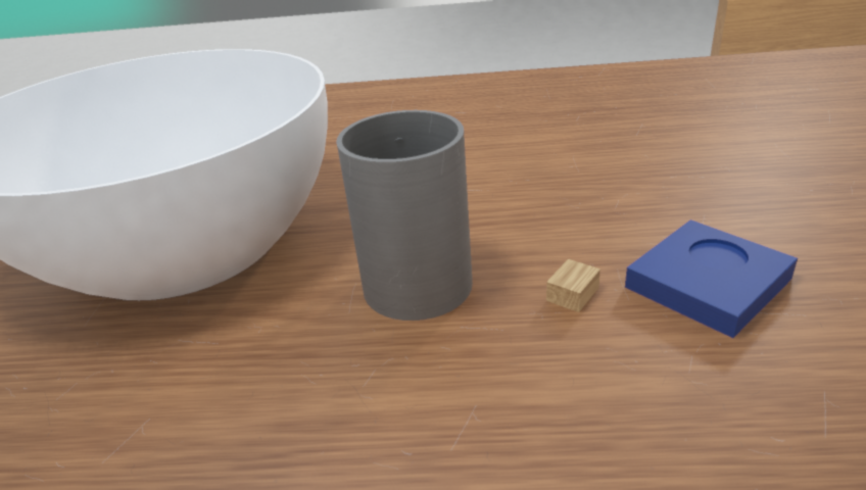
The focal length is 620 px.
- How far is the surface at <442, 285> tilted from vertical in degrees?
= 0
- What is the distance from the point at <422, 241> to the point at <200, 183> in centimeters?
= 12.4
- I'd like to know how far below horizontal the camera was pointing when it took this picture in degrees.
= 33
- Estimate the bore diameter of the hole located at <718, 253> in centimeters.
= 3.4
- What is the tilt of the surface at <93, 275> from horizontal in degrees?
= 63
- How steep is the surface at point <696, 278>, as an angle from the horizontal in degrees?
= 0
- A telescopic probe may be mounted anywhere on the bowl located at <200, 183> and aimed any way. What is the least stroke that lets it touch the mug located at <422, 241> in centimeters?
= 3.4
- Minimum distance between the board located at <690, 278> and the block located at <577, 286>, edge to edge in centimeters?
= 1.6
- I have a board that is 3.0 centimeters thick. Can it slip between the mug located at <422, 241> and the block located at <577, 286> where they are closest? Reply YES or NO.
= YES
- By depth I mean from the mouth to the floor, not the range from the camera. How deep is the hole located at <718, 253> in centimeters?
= 0.3
